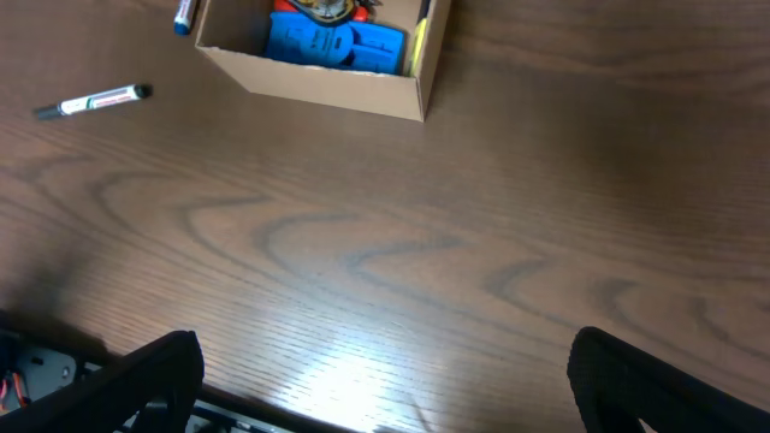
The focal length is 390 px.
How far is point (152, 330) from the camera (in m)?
0.408
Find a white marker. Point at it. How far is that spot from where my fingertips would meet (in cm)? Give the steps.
Where the fingertips would meet: at (380, 358), depth: about 9.5 cm
White marker: at (135, 92), depth: about 42.2 cm
Ahead = object depth - fingertip depth = 42.2 - 9.5 = 32.7 cm
Right of the fingertips: about -26.8 cm
Down from the fingertips: about -16.9 cm
Distance = sqrt(ahead^2 + right^2 + down^2) = sqrt(32.7^2 + (-26.8)^2 + (-16.9)^2) = 45.5 cm
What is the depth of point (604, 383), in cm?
7.9
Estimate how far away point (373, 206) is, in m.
0.387
